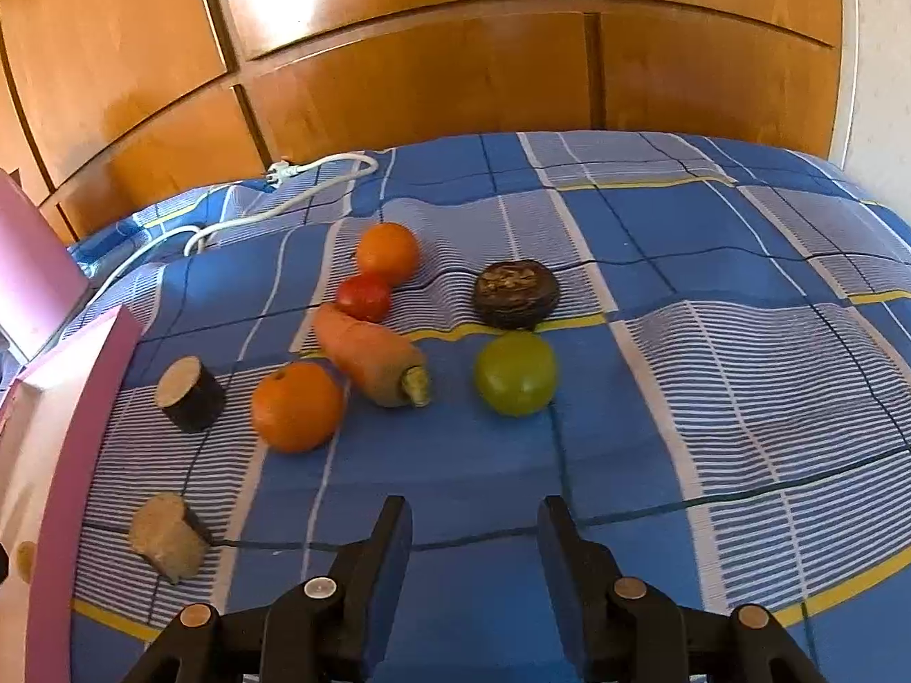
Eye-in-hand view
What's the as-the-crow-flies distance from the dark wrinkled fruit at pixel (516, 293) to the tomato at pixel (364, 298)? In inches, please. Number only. 3.2
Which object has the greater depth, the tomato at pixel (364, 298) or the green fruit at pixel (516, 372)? tomato
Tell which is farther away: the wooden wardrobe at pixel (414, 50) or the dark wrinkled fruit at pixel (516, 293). wooden wardrobe
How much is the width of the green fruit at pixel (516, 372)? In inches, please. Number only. 1.3
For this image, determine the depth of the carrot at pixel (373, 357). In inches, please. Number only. 6.7
